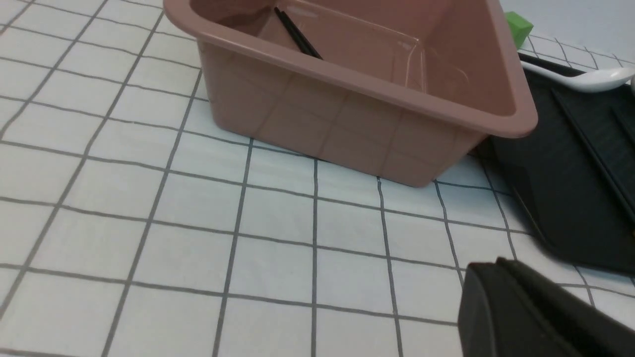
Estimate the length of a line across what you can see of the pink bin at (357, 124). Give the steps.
True size ≈ 20.8 cm
Edges: (208, 93), (531, 93)
Size in pixels = 531 − 208 = 323 px
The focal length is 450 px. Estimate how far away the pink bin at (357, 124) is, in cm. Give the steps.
Depth = focal length × true size / size in pixels = 450 × 20.8 / 323 = 29.0 cm
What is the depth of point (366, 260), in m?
0.276
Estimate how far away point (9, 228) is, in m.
0.228
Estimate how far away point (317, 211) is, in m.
0.293
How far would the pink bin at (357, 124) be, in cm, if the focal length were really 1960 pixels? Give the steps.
Depth = focal length × true size / size in pixels = 1960 × 20.8 / 323 = 126.2 cm
